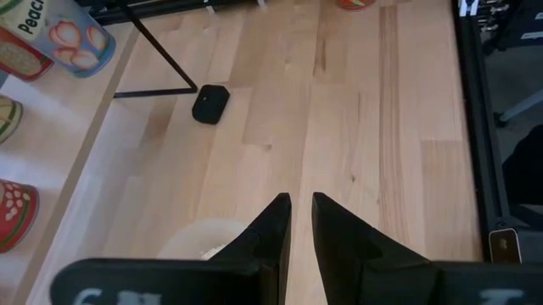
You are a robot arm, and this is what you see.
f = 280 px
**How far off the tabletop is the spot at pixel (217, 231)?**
4.2 centimetres

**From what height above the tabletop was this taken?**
33.6 centimetres

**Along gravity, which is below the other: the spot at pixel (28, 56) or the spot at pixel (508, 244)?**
the spot at pixel (508, 244)

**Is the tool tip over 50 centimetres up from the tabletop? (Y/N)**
N

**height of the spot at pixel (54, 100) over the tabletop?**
14.8 centimetres

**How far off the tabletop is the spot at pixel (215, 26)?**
0.0 centimetres

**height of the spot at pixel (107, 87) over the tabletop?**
14.8 centimetres

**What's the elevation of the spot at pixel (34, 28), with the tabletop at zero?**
21.5 centimetres

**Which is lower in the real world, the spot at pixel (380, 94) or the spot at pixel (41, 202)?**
the spot at pixel (380, 94)

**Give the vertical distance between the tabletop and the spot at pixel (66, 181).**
14.7 centimetres

